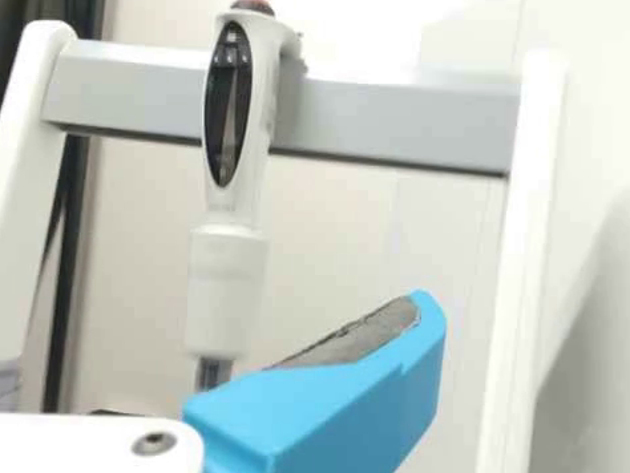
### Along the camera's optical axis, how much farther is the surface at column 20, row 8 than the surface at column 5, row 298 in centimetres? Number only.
78.4

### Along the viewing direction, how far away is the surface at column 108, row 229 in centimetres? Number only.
115.1

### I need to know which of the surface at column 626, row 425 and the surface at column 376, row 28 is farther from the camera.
surface at column 376, row 28

